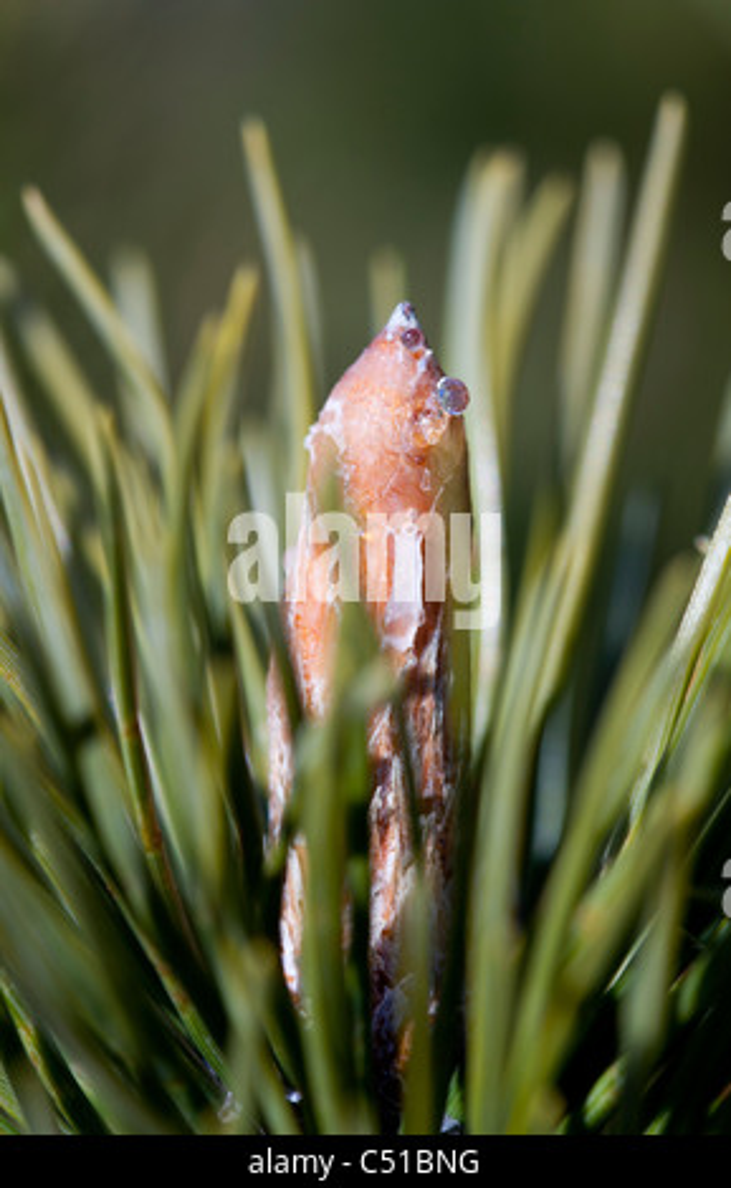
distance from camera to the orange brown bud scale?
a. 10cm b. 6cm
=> b. 6cm
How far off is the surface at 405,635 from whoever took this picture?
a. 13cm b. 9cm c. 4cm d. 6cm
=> d. 6cm
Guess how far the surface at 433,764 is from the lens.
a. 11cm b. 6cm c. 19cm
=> b. 6cm
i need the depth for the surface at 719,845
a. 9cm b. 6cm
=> b. 6cm
